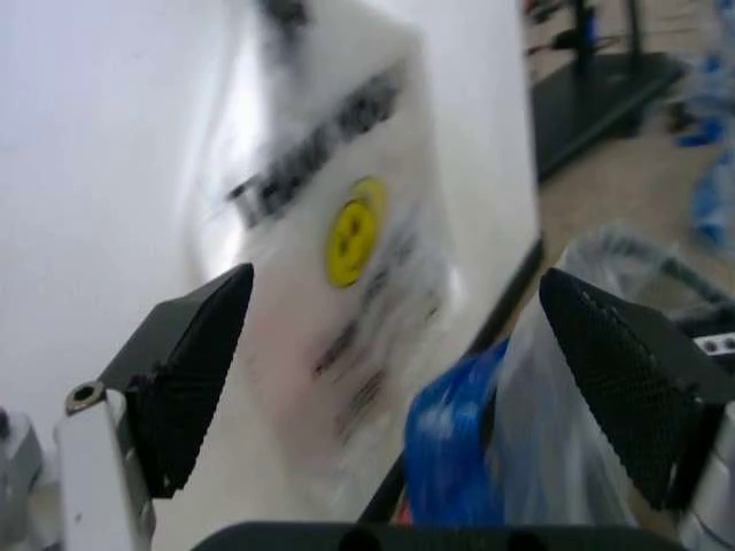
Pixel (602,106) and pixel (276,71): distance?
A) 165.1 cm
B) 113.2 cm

B

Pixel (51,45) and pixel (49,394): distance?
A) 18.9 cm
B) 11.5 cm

A

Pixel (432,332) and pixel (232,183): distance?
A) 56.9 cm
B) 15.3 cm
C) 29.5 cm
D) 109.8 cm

C

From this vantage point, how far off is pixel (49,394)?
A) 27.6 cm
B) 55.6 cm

A

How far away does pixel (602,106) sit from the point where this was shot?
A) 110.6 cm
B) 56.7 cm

A

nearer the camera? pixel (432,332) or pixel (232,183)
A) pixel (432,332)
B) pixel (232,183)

B

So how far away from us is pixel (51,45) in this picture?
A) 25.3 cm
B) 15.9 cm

A

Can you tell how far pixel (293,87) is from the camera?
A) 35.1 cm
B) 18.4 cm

A

